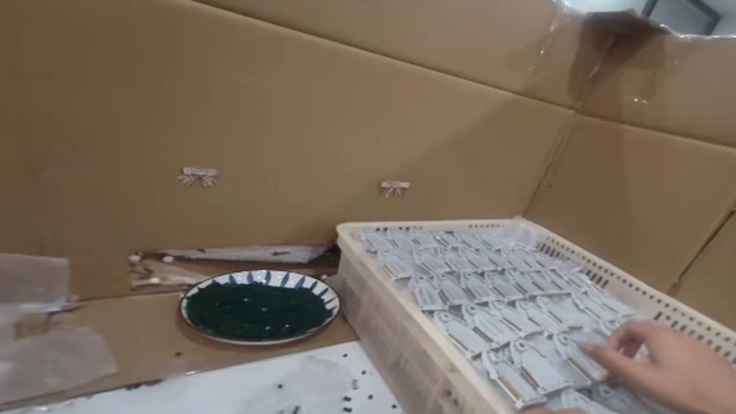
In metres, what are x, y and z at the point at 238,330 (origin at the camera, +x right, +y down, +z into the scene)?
(-0.148, 0.198, 0.532)

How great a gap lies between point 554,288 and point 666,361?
273 millimetres

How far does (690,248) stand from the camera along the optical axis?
1.742 feet

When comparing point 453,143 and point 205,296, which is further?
point 453,143

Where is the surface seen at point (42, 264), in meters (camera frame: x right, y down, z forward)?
(-0.334, 0.086, 0.537)

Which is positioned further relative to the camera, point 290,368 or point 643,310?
point 643,310

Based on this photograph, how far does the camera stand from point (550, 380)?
34.2 centimetres

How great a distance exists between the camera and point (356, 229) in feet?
2.096

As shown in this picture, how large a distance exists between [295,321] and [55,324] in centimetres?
24.6

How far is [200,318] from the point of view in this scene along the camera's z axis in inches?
21.45

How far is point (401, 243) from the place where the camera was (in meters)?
0.616

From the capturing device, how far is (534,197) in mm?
792

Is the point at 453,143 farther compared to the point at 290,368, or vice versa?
the point at 453,143

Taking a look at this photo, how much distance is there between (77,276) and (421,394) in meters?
0.442

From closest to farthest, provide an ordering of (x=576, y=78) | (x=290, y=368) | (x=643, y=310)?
(x=290, y=368)
(x=643, y=310)
(x=576, y=78)

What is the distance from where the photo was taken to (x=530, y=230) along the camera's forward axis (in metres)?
0.781

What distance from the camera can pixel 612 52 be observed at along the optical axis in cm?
64.4

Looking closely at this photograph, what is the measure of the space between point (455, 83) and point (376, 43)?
147mm

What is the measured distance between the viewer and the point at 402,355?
1.533 feet

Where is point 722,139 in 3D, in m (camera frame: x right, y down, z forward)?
(0.507, -0.133, 0.492)

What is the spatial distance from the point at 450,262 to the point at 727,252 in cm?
41.3

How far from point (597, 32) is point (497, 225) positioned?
47.4 cm

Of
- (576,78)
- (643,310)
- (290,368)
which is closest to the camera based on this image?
(290,368)
